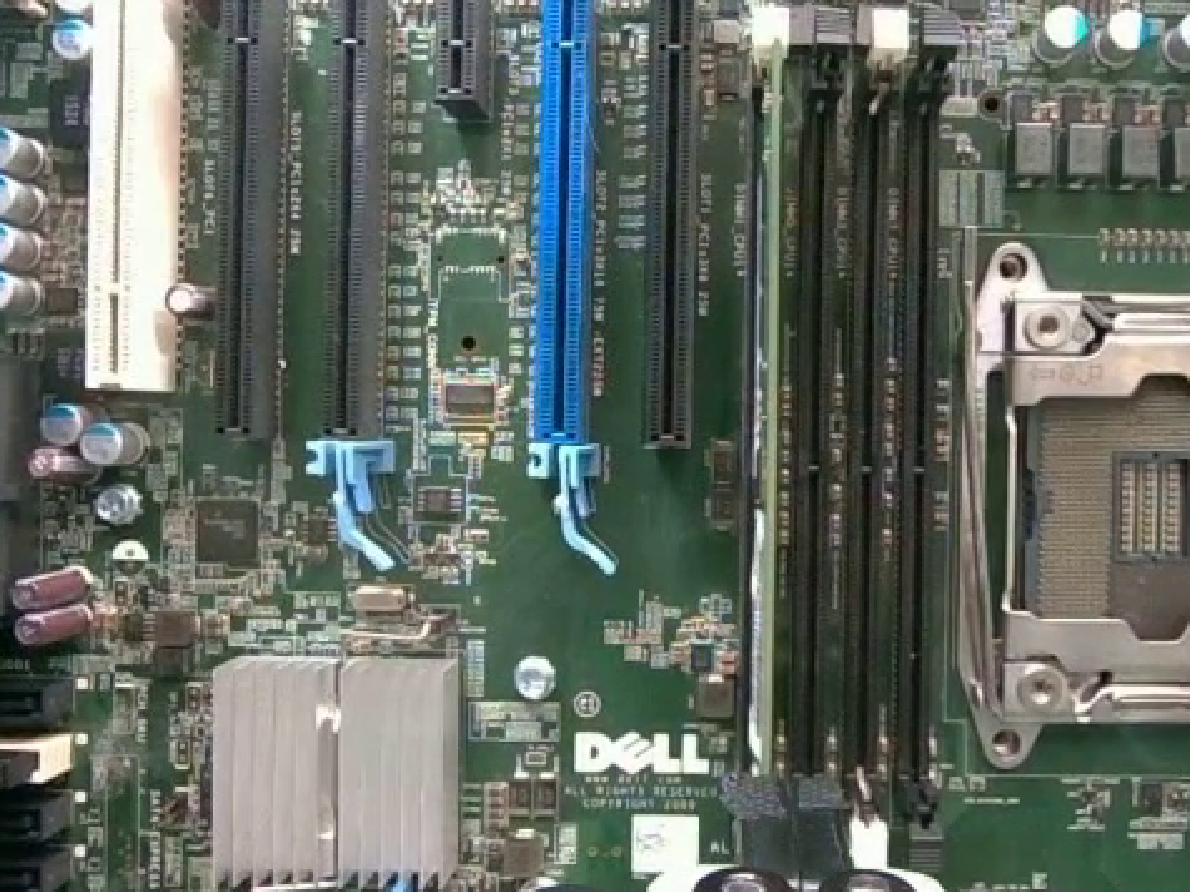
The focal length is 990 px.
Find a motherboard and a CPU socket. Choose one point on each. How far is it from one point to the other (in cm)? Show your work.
Motherboard: pixel (612, 680), depth ≈ 19.5 cm
CPU socket: pixel (1161, 504), depth ≈ 19.4 cm
Difference across the image ≈ 11.4 cm
Depth difference = 19.5 - 19.4 = 0.1 cm
Distance = sqrt(difference across the image^2 + depth difference^2) = sqrt(11.4^2 + 0.1^2) = 11.4 cm
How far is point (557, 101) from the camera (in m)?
0.187
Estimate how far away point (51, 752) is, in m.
0.187
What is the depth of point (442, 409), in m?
0.194
